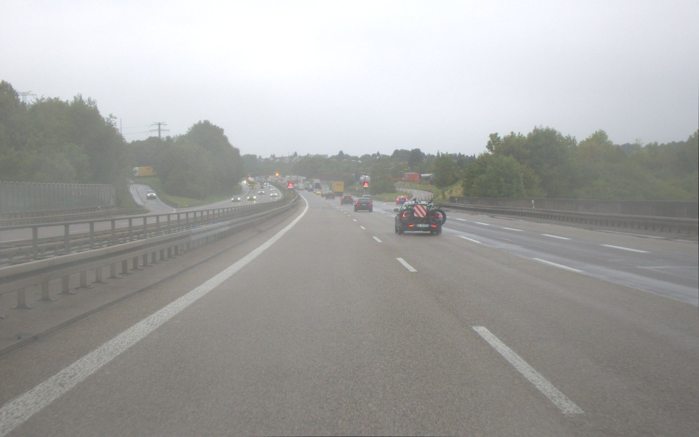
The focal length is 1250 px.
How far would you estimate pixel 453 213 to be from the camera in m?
50.9

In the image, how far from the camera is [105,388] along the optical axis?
1032cm

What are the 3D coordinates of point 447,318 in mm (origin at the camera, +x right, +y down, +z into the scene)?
(1356, 1386, 16763)

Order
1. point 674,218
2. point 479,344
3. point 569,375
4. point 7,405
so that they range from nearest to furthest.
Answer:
point 7,405 < point 569,375 < point 479,344 < point 674,218

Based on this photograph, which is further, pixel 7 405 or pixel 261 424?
pixel 7 405

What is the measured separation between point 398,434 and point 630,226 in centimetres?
5610

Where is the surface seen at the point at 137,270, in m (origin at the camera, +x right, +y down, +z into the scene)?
(-4.08, 1.09, 24.21)

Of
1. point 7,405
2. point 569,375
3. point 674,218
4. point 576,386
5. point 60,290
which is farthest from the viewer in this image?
point 674,218

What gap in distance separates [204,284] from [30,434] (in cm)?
1529

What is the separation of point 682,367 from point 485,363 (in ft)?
6.08

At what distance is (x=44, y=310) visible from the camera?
54.5 ft

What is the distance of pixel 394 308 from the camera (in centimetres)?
1828

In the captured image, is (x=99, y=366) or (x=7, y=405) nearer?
(x=7, y=405)

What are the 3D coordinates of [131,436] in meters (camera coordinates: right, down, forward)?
(-1.42, 1.46, 8.24)

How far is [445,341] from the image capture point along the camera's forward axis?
1401 cm

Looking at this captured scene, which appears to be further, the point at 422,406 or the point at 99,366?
the point at 99,366

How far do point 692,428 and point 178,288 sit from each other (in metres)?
14.9

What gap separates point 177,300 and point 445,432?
11.5 meters

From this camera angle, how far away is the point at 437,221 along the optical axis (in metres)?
51.1

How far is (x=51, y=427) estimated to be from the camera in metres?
8.40

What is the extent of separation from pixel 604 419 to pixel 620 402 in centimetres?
75

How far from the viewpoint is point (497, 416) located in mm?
9028

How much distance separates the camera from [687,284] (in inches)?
936
